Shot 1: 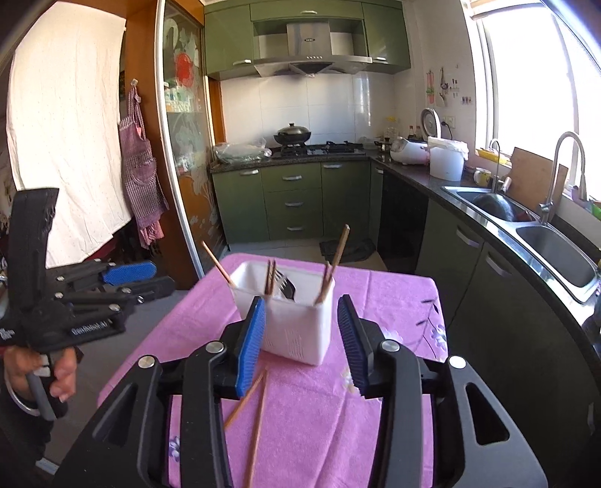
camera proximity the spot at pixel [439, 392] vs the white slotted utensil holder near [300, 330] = The spot at pixel [439, 392].
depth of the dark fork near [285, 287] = 13.4 inches.
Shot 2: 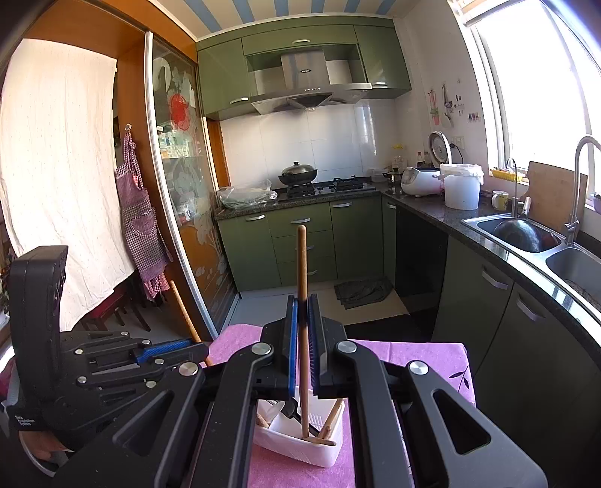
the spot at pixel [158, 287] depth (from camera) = 50.5 inches.
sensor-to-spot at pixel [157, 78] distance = 37.1 inches.
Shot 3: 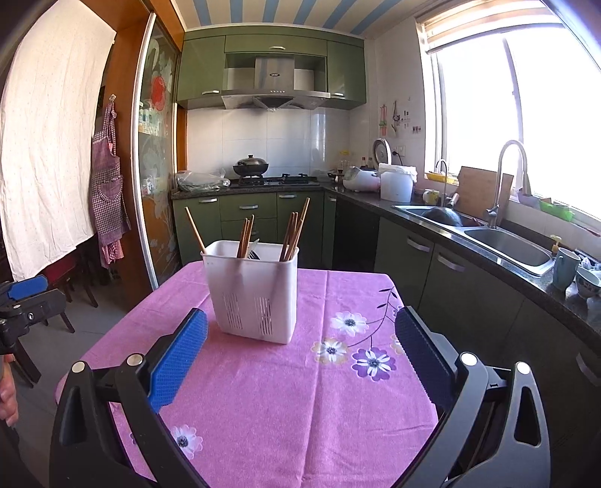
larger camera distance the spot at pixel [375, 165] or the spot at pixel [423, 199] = The spot at pixel [375, 165].
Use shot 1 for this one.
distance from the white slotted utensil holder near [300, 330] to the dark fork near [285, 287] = 2.7 inches.
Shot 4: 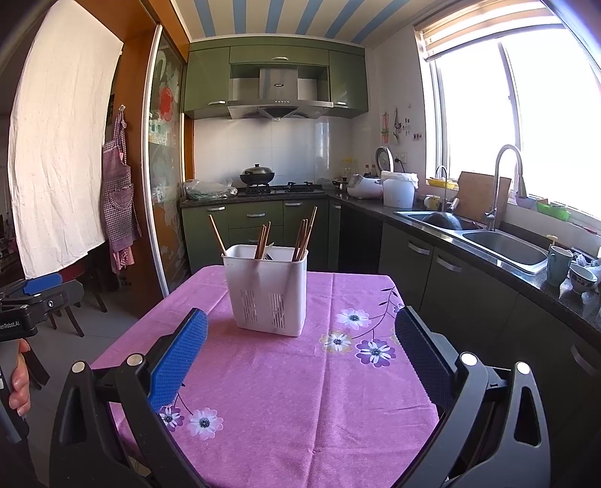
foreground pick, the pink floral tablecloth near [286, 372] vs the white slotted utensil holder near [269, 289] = The pink floral tablecloth.
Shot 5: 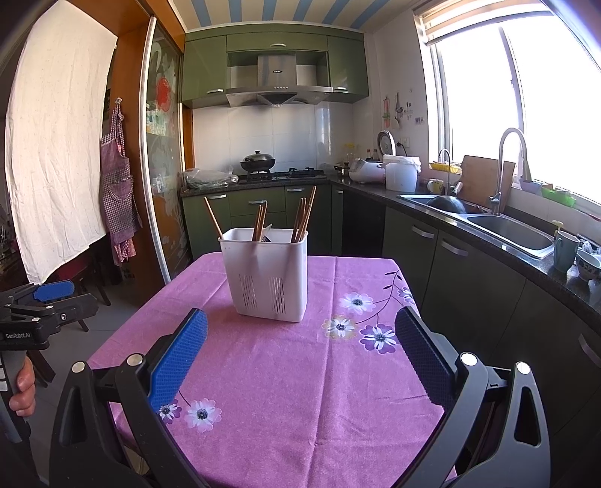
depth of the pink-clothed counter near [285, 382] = 11.1 inches.
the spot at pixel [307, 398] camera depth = 10.1 inches.
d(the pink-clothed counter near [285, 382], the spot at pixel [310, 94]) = 86.2 inches.
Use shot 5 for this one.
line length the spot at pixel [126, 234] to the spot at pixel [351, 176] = 63.1 inches.
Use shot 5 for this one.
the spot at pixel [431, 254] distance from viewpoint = 31.0 inches.
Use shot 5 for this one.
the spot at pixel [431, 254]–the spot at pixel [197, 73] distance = 87.6 inches.
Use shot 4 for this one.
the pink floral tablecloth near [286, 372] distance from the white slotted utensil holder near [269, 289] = 5.6 inches.
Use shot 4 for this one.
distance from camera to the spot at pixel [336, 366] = 13.3 inches.
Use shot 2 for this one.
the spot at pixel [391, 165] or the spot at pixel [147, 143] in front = The spot at pixel [147, 143].
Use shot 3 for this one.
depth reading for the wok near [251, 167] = 73.8 inches.
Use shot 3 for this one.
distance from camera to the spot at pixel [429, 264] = 29.7 inches.
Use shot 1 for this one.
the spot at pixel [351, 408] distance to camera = 10.9 inches.
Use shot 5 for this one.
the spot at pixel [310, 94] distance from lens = 70.2 inches.
